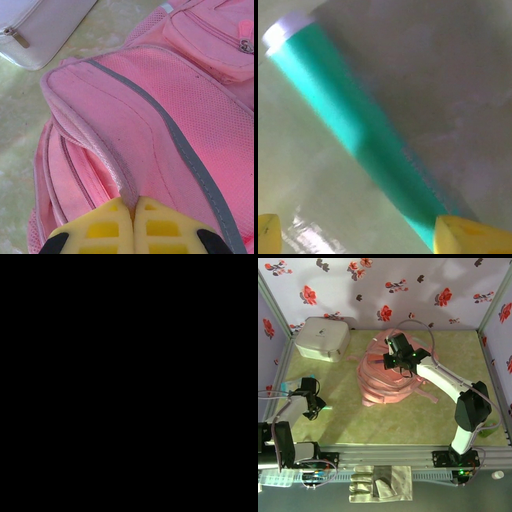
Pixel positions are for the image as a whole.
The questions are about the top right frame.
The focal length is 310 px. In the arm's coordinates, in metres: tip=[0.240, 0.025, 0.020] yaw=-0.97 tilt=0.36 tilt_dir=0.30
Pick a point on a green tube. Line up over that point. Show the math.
Green tube: at (346, 115)
Where the gripper would land: (354, 197)
Error right in the picture ≈ -0.003 m
Error up in the picture ≈ 0.030 m
Picture right, in the arm's axes = (cos(yaw), sin(yaw)) = (cos(-0.97), sin(-0.97)) = (0.565, -0.825)
Picture up, in the arm's axes = (-sin(yaw), cos(yaw)) = (0.825, 0.565)
Move = error right × picture right + error up × picture up = -0.003 × (0.565, -0.825) + 0.030 × (0.825, 0.565) = (0.023, 0.019) m
New position = tip + move = (0.240, 0.025) + (0.023, 0.019) = (0.263, 0.044) m
Length of the move = √(0.023² + 0.019²) = 0.030 m
Lined up to begin with (within 0.02 m)? 0.030 ≥ 0.02, so no
